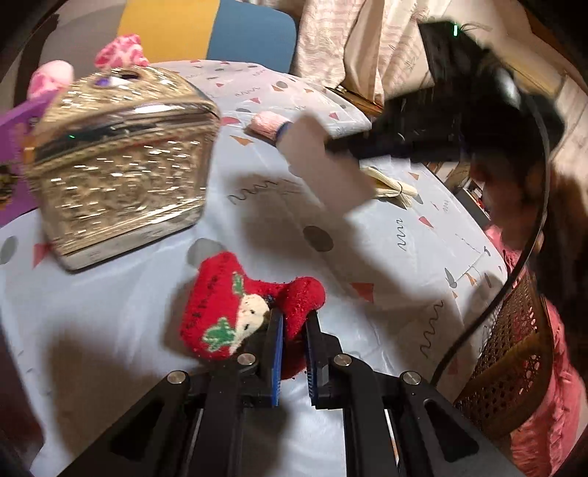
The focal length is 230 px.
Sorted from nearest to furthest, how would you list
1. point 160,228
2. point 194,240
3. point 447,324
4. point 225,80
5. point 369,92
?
point 160,228
point 194,240
point 447,324
point 225,80
point 369,92

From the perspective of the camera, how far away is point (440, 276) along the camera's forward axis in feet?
0.77

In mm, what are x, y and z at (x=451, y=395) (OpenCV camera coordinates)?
(146, 127, 137)

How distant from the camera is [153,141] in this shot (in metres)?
0.09

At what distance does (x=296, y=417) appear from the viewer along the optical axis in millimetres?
104

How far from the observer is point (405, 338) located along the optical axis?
163 millimetres

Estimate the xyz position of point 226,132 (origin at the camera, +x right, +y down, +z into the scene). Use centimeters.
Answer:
(-9.2, -17.6, 27.6)

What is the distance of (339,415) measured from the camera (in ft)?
0.36

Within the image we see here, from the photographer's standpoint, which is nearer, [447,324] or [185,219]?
[185,219]

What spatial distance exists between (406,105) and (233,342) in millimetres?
168

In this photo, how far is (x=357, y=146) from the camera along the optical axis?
0.15 metres

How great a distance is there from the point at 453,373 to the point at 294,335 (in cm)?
17.8

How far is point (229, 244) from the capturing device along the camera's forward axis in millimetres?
164

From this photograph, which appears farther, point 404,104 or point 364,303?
point 364,303

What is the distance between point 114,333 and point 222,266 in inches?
3.15

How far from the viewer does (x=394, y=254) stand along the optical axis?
22.9cm

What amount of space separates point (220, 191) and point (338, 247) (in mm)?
122

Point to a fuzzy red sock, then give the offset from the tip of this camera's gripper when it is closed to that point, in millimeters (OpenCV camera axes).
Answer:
(235, 305), offset (-26, -12, -28)
